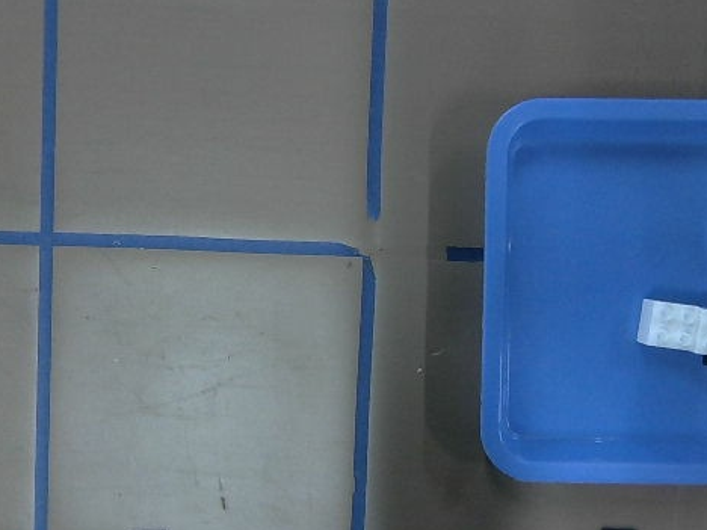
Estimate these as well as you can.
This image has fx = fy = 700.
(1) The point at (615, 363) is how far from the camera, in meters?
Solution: In this image, the depth of the point at (615, 363) is roughly 0.516 m.
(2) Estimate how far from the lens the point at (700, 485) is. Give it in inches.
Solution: The depth of the point at (700, 485) is 20.5 in.
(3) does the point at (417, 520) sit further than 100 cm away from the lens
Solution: Nope
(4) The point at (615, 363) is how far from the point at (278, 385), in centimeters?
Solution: The distance from the point at (278, 385) to the point at (615, 363) is 24.9 cm.
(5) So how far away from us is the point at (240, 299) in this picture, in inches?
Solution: From where the picture was taken, the point at (240, 299) is about 20.4 in away.
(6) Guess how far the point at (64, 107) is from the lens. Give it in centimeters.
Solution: In camera coordinates, the point at (64, 107) has a depth of 51.3 cm.
